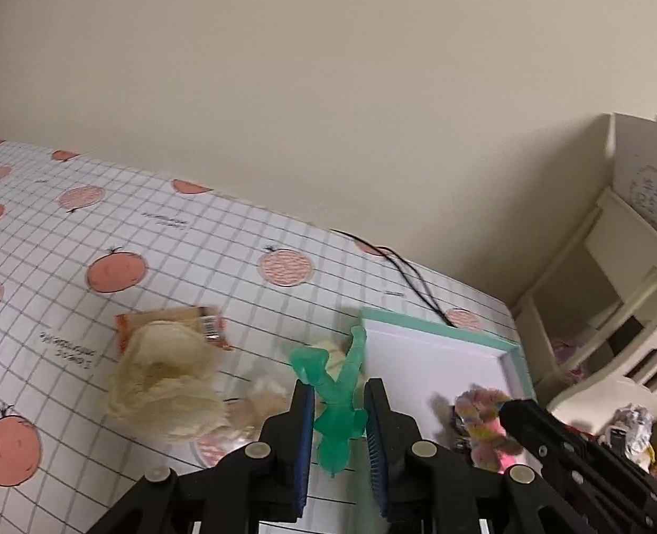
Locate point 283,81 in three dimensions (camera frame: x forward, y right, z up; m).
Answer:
(0.421, -0.066, 0.276)

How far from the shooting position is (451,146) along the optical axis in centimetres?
44.7

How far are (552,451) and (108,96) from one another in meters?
0.729

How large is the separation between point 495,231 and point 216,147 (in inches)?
19.41

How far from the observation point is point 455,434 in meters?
0.276

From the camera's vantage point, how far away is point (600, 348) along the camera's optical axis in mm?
546

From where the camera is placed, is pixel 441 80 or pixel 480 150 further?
pixel 480 150

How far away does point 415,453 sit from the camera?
7.1 cm

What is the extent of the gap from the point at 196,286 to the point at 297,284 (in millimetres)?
115

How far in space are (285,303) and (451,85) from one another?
0.377 meters

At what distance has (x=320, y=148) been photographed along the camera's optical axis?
479mm

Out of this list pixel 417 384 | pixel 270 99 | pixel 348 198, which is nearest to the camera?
pixel 417 384

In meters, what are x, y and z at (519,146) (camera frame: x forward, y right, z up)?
(0.421, 0.295, 0.199)

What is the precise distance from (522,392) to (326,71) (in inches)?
19.77

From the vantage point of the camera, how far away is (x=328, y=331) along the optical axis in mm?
334

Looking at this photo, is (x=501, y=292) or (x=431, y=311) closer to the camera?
(x=431, y=311)

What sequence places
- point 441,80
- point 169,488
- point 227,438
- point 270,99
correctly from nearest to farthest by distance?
point 169,488
point 227,438
point 441,80
point 270,99

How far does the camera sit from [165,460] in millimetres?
184

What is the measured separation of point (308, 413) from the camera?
0.307ft

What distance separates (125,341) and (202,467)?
0.121 metres

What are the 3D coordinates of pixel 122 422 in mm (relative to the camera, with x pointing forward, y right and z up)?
(190, -159, -113)

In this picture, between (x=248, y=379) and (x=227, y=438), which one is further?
(x=248, y=379)

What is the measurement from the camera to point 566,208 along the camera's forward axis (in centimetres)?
46.0
